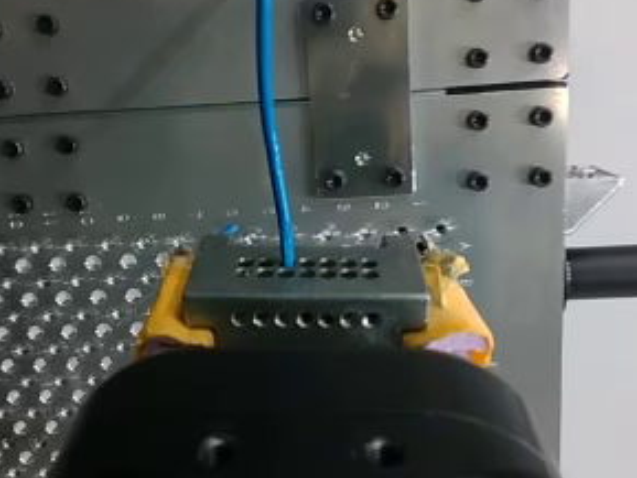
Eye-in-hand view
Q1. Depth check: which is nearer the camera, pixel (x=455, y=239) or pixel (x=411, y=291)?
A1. Pixel (x=411, y=291)

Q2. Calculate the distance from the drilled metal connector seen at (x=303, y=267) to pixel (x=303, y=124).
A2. 239 millimeters

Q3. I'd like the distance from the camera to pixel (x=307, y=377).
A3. 85 millimeters

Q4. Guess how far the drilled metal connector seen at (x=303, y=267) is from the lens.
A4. 123 millimeters

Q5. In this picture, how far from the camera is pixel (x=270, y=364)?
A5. 87 millimeters

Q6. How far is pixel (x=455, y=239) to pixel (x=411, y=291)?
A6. 263 millimeters

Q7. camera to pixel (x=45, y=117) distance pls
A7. 353 millimeters

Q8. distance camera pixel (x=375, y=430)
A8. 76 millimeters

